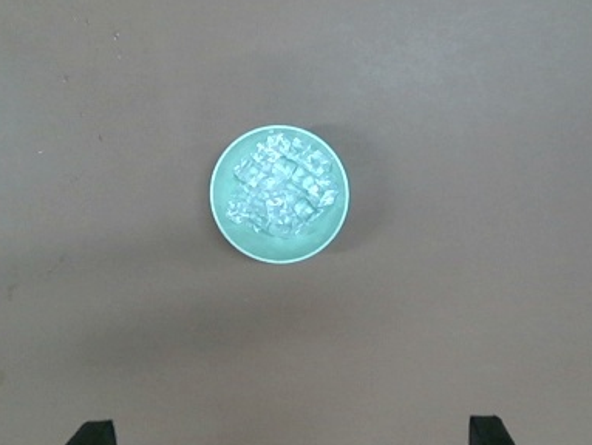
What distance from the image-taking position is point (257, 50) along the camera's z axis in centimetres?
60.6

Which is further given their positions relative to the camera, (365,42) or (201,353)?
(201,353)

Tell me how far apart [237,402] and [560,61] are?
1.633 feet

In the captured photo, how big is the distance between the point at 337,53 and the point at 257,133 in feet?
0.393

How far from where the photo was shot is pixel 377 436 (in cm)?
66.5

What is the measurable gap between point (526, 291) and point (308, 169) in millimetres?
267

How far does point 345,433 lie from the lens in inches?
26.26

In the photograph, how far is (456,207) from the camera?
2.020 feet

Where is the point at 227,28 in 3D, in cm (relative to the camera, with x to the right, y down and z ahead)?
(-6.8, -19.6, 60.5)

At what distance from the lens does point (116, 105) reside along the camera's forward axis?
0.626m

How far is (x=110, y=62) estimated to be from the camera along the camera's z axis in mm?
619

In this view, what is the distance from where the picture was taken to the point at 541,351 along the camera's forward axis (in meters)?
0.635

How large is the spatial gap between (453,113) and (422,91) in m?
0.039

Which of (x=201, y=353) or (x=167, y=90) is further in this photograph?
(x=201, y=353)

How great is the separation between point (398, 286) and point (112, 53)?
0.382 meters

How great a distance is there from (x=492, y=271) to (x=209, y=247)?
0.301m

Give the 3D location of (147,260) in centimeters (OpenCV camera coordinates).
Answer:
(-15.7, 4.0, 65.0)

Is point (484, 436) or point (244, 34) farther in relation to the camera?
point (244, 34)

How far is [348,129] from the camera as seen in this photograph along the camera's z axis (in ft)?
2.006

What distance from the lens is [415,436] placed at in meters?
0.662

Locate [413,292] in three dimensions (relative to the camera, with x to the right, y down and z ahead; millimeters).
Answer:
(126, 75, 634)

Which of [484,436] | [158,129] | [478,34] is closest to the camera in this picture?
[484,436]

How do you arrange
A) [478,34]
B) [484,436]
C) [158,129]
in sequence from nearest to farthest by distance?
[484,436], [478,34], [158,129]
